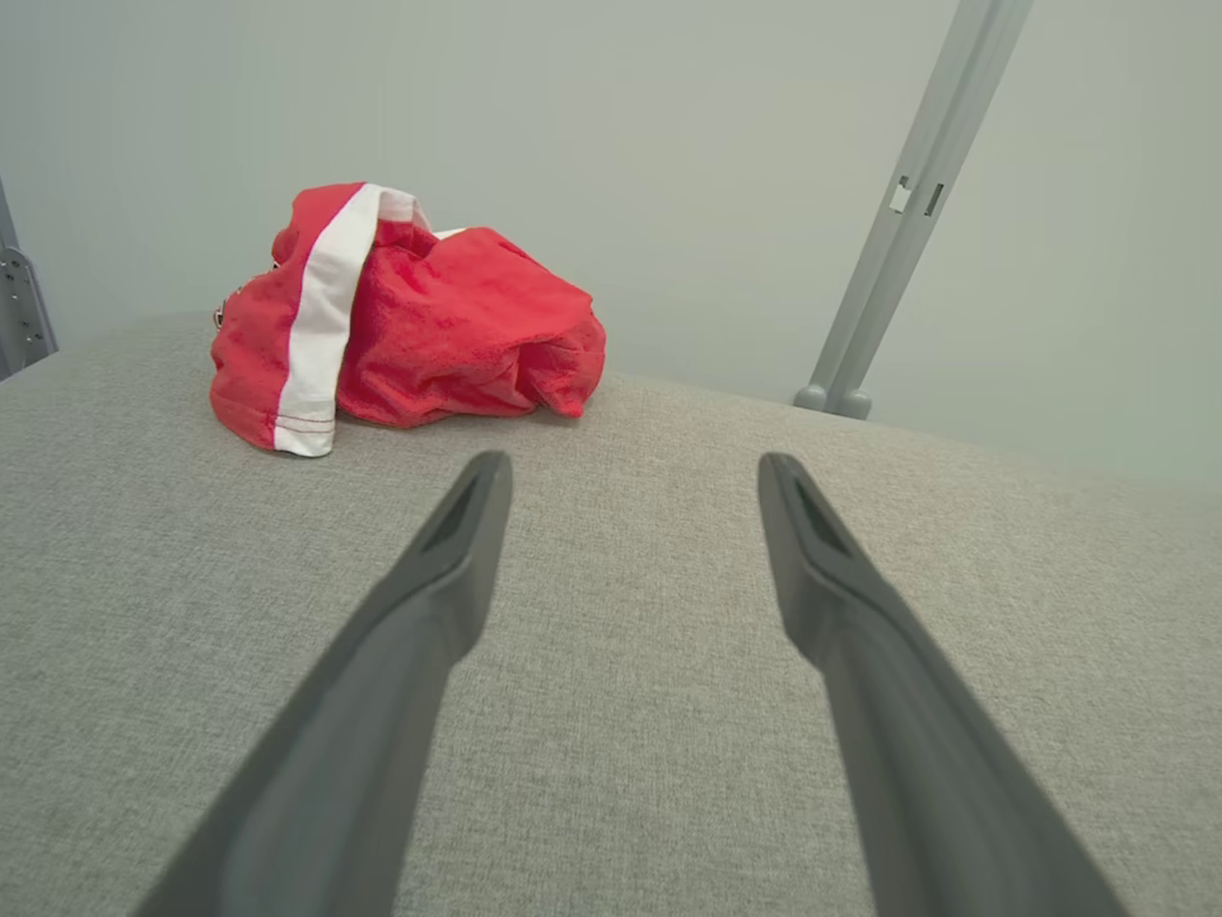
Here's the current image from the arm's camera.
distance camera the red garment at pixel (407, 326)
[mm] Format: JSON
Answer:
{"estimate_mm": 300}
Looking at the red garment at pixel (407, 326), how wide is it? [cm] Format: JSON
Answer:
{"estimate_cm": 12.0}
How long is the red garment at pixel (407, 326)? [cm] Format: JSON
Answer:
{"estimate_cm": 17.4}
